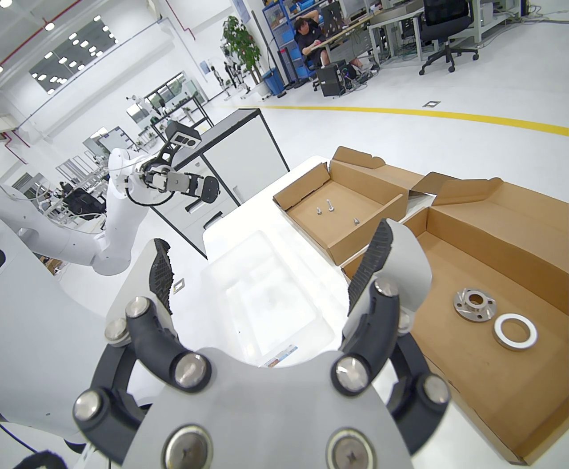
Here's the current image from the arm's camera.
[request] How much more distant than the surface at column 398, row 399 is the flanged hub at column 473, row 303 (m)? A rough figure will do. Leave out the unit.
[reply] 0.25
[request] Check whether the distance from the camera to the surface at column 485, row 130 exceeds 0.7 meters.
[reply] yes
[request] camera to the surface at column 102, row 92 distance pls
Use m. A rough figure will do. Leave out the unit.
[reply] 4.56
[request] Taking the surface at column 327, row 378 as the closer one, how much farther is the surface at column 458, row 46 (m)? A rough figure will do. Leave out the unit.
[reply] 2.42
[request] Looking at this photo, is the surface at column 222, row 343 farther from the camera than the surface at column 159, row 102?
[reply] no
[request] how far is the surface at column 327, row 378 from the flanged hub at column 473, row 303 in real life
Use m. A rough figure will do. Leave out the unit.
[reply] 0.41
